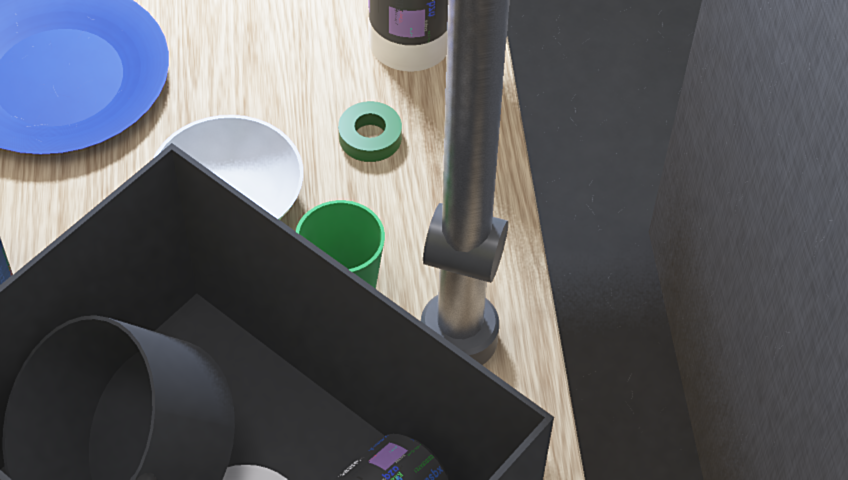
### Estimate the distance from the camera to the spot at pixel <279, 90>. Answer in m. No need to be exact. Answer in JSON.
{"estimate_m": 1.7}

### Give the depth of the spot at pixel <463, 475> relative to the camera. Answer in m. No need to be exact. Answer in JSON.
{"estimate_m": 1.4}

### From this vantage point, how far off is the spot at pixel <573, 354> in m? No need to be exact. Answer in JSON.
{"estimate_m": 2.5}

### Verify: the spot at pixel <564, 301> has smaller depth from the camera than the spot at pixel <137, 435>. Answer in JSON.
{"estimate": false}

### distance from camera to the spot at pixel <394, 418> in m? No need to be exact. Answer in JSON.
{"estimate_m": 1.4}

### What distance is there between the spot at pixel <394, 418> and the spot at pixel <564, 301> in m? No need to be exact. Answer in JSON.
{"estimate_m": 1.2}

### Distance, the spot at pixel <137, 435> to the spot at pixel <279, 90> in m? No need to be exact. Answer in JSON.
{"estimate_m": 0.5}

### is the camera less than 0.5 m away from the spot at pixel <454, 373>
Answer in JSON.
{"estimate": false}

